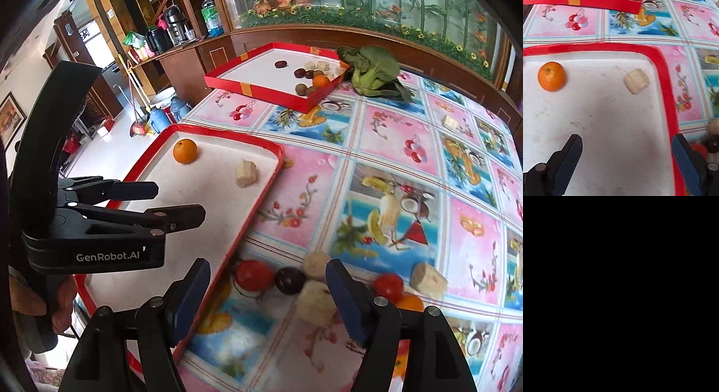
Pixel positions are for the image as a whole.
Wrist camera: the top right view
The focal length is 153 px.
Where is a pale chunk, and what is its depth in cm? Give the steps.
Location: (636, 80)
Edge pixels: (626, 87), (646, 74)
Size in the image = sqrt((646 - 626)^2 + (87 - 74)^2) = 24 px
Real size: about 2.8 cm
Distance = focal length * real size / size in the image = 153 * 2.8 / 24 = 17.8 cm
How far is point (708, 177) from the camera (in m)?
0.066
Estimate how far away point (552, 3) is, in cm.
24.0
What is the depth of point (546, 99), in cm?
17.3
